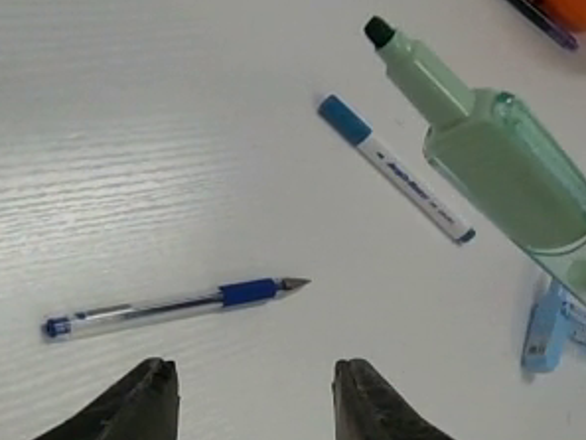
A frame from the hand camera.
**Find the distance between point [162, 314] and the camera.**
The camera is 34.9 centimeters from point [162, 314].

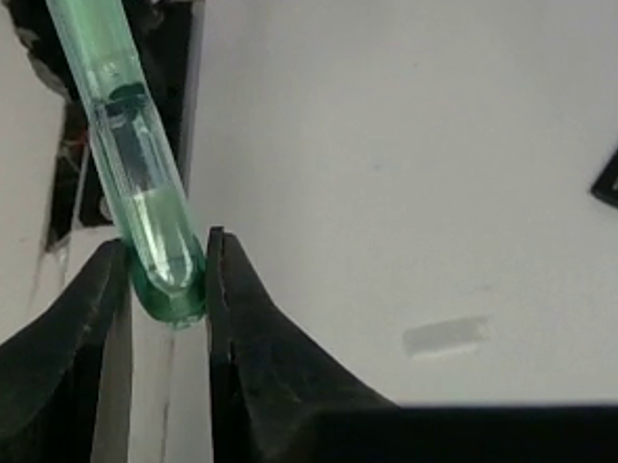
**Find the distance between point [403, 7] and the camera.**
The camera is 59.3 centimeters from point [403, 7].

